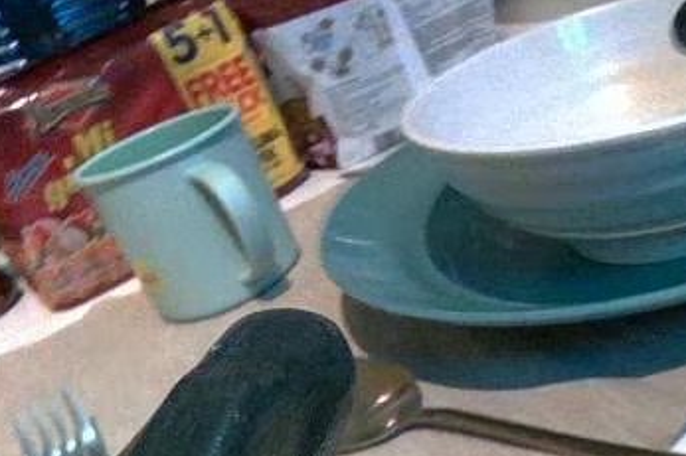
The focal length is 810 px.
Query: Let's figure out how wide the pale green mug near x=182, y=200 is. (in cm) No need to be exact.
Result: 7 cm
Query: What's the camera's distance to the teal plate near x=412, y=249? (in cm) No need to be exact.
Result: About 31 cm.
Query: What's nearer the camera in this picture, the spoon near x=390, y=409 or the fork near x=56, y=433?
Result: Looks like the spoon.
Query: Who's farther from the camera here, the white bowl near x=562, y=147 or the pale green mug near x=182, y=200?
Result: It's the pale green mug.
